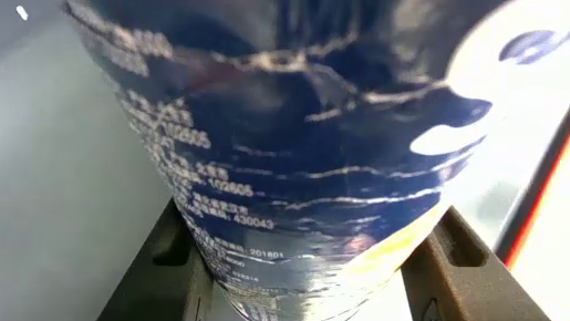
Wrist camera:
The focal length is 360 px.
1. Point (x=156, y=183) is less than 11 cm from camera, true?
no
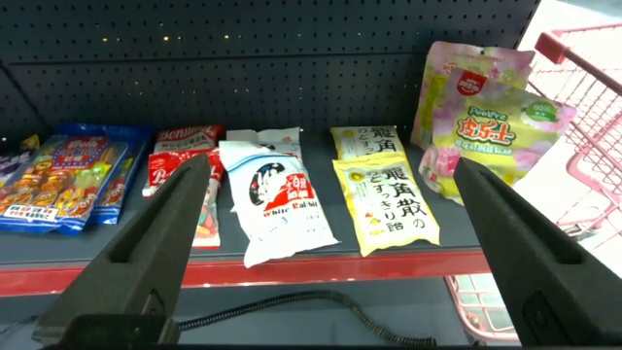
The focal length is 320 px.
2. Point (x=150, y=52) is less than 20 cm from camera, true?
no
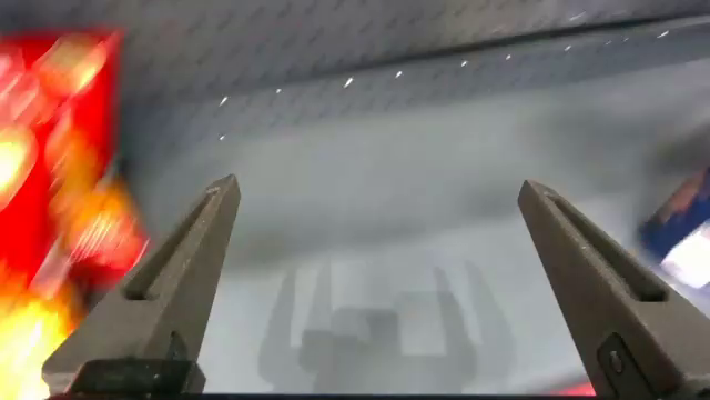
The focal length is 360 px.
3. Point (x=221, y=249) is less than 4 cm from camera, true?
no
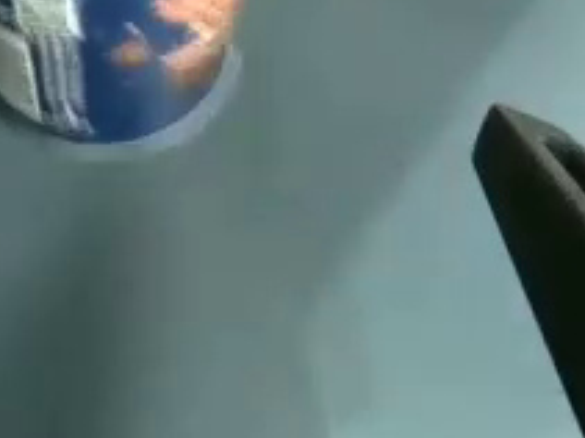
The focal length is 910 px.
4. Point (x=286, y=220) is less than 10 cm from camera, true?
no
